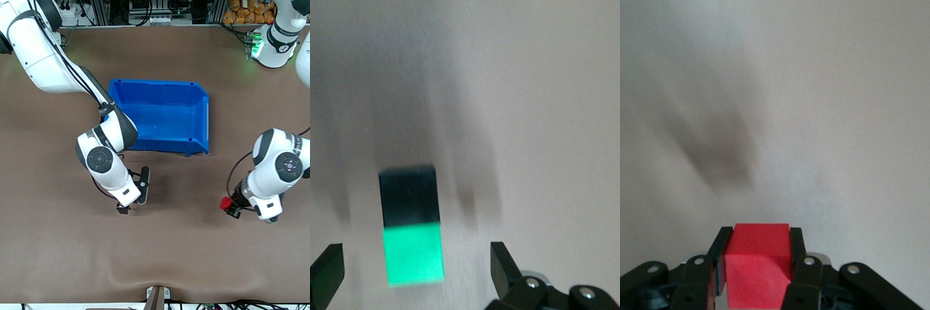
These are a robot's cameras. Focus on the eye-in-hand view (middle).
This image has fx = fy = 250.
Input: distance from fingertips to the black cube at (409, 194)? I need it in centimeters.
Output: 4.5 centimeters
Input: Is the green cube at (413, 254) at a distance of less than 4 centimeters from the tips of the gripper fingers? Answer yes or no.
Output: Yes
